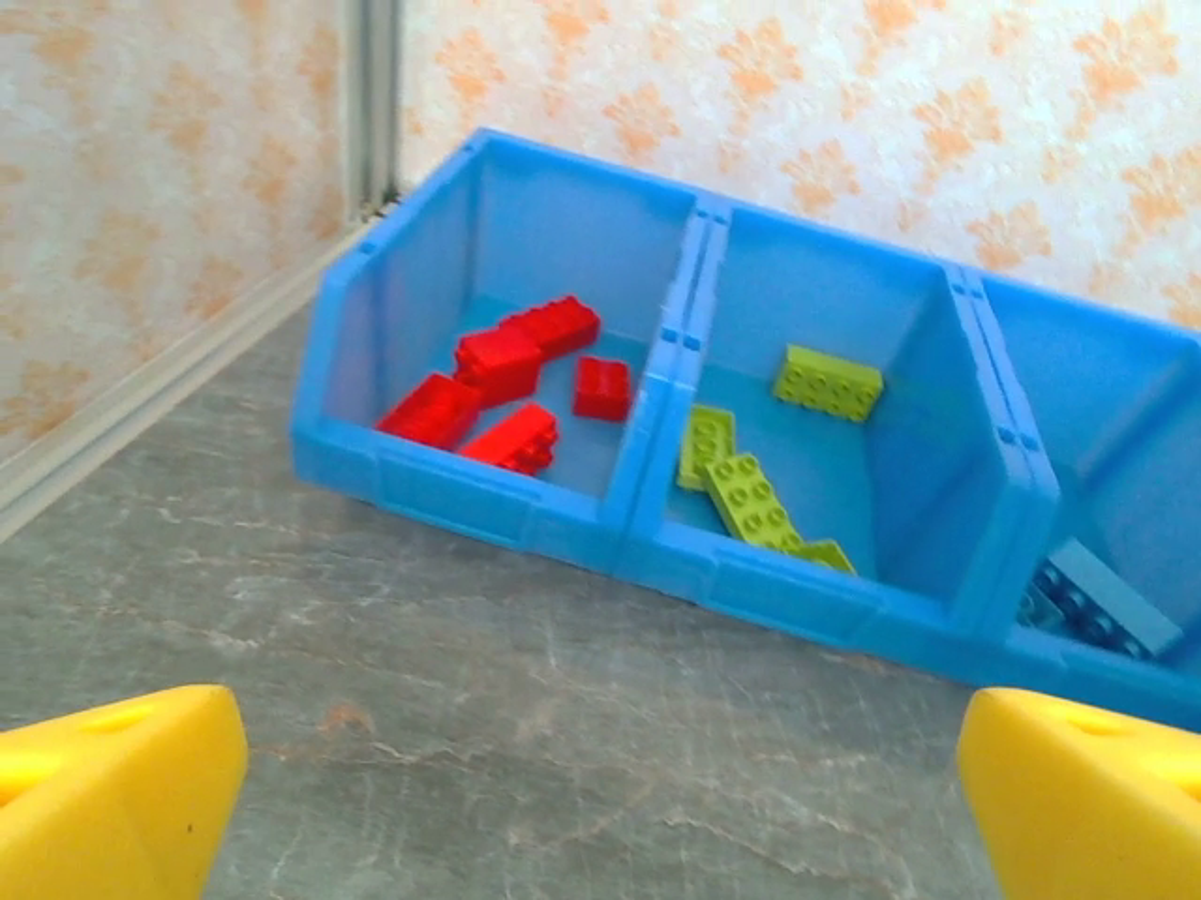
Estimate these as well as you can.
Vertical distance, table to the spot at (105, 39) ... 14.2 centimetres
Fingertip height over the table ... 19.9 centimetres
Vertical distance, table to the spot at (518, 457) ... 3.0 centimetres
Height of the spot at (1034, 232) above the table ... 10.9 centimetres
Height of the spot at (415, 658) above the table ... 0.0 centimetres
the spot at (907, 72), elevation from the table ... 18.1 centimetres
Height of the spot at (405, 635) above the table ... 0.0 centimetres
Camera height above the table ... 28.6 centimetres
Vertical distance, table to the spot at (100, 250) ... 3.9 centimetres
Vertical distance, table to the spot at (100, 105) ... 11.3 centimetres
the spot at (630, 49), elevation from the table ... 14.6 centimetres
